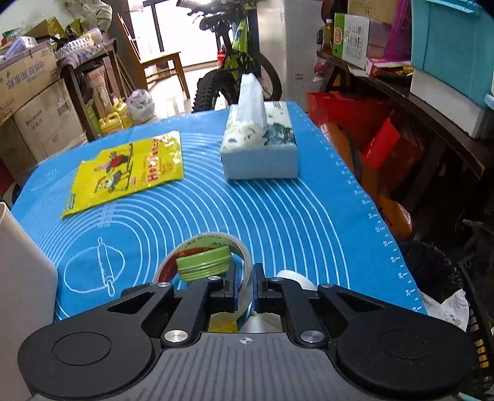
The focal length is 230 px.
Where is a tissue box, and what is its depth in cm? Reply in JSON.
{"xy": [261, 148], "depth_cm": 25.5}
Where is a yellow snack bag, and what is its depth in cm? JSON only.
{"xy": [130, 168], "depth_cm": 33.3}
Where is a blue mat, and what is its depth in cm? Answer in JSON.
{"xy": [278, 216], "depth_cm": 25.2}
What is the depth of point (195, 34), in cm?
221.6
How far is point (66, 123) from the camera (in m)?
0.80
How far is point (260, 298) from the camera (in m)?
0.09
